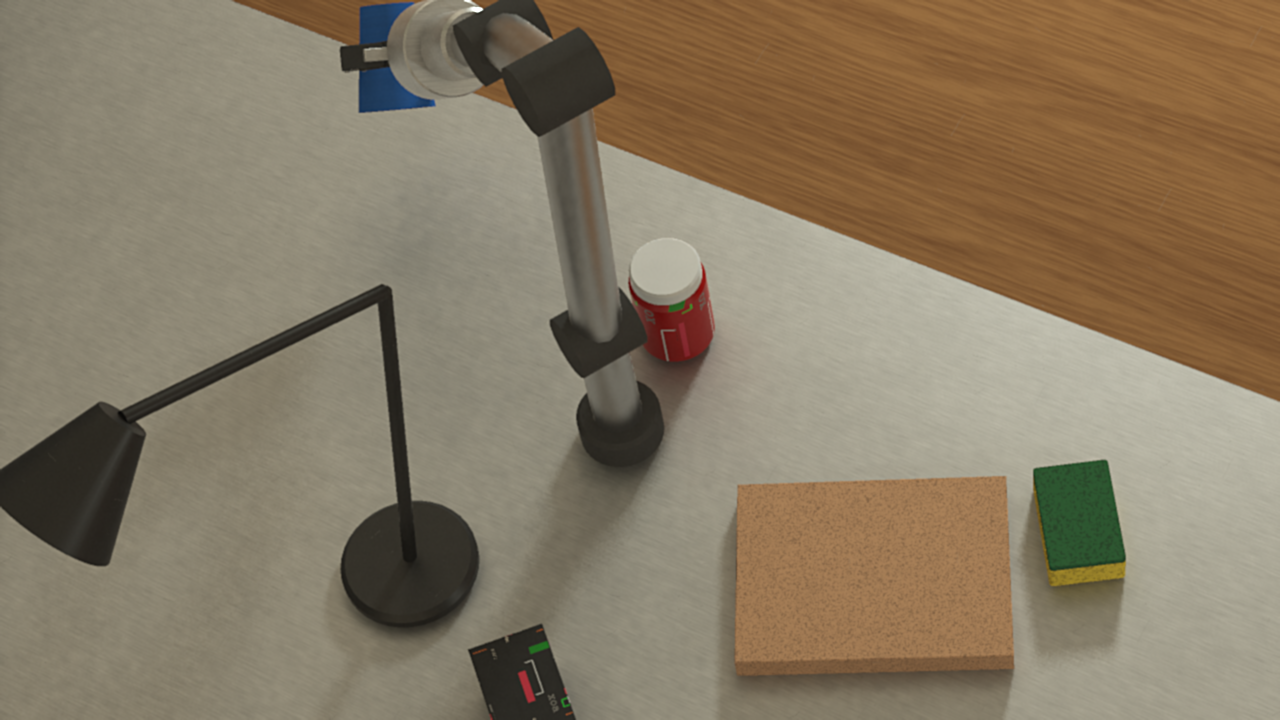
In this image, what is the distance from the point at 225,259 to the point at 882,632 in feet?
2.369

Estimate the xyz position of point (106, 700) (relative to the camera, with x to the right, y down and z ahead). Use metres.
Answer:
(-0.442, 0.282, 2.359)

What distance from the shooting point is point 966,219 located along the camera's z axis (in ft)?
10.990

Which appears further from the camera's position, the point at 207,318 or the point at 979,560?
the point at 207,318

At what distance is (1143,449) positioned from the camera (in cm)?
237.0

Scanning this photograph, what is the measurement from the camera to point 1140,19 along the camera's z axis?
348.0cm

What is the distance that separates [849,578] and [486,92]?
1.382 m

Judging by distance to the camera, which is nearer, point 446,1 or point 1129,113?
point 446,1

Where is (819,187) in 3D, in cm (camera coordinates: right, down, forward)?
(21.4, -20.6, 340.1)

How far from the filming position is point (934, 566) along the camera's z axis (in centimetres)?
230.6

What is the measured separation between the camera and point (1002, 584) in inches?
90.16

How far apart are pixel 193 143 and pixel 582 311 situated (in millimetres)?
597

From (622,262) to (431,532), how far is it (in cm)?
31.9

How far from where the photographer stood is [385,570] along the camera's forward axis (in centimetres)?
237.4

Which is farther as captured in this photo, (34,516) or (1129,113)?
(1129,113)

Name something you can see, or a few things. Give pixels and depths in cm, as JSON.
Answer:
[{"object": "box", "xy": [873, 576], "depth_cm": 230.8}, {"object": "jar", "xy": [671, 299], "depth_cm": 239.2}]

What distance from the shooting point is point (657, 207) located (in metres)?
2.567

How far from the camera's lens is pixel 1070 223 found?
3329 millimetres
